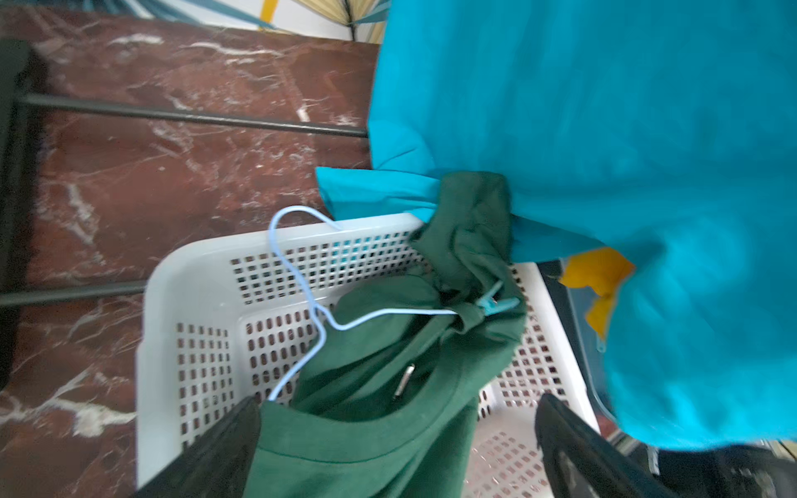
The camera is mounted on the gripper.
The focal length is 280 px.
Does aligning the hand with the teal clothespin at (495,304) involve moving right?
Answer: Yes.
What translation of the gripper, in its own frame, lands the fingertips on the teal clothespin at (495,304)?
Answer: Right by 9.9 cm, down by 8.7 cm, forward by 16.5 cm.
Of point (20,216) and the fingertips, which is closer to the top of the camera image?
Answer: Point (20,216).
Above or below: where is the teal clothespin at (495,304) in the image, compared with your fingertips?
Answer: Above.
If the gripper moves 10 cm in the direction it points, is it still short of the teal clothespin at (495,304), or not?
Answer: Yes.
